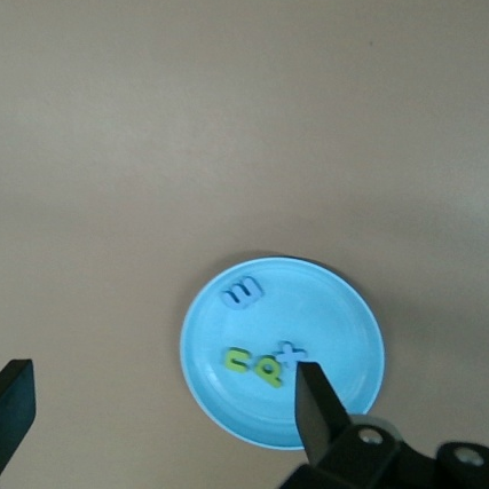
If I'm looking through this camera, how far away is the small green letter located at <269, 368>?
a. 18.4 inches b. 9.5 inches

a

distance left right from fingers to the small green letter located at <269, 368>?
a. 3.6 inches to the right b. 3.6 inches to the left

a

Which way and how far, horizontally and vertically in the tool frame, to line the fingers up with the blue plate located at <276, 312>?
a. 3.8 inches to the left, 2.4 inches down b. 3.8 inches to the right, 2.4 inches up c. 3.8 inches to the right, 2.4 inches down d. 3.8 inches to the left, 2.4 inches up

c

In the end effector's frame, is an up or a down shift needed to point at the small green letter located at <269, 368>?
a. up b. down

b

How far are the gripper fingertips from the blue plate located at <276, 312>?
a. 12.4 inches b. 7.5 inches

a

